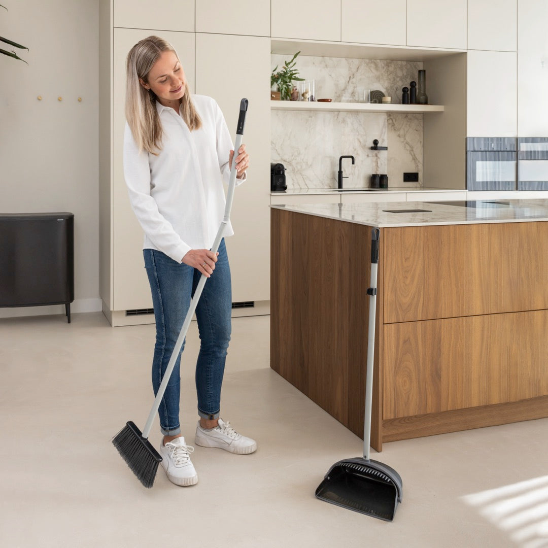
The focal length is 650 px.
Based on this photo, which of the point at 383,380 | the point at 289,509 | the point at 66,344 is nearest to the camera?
the point at 289,509

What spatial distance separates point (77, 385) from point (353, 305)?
4.82 ft

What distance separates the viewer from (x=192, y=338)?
13.0 feet

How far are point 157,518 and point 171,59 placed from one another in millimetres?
1376

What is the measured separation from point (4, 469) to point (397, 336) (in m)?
1.42

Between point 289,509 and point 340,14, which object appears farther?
point 340,14

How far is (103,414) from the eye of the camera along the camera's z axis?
2.73 metres

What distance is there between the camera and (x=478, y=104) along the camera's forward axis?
5.03m

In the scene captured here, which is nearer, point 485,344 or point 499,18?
point 485,344

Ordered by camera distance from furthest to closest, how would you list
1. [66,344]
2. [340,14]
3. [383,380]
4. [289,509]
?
[340,14], [66,344], [383,380], [289,509]

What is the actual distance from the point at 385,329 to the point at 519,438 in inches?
27.6

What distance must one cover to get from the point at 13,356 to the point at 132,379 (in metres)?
0.87

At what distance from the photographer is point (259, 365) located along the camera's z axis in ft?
11.4

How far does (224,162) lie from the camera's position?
2227 mm

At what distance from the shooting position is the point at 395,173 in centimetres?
557

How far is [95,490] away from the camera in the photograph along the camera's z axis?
2070 millimetres

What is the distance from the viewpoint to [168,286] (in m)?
2.08

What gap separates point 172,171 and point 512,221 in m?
1.27

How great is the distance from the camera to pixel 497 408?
8.47 feet

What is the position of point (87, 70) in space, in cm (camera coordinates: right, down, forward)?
(-133, -144, 463)

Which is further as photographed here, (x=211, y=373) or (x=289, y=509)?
(x=211, y=373)

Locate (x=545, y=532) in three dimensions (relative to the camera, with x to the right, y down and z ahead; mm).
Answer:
(760, 723, 1824)

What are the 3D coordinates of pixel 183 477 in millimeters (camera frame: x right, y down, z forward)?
(-291, 654, 2094)
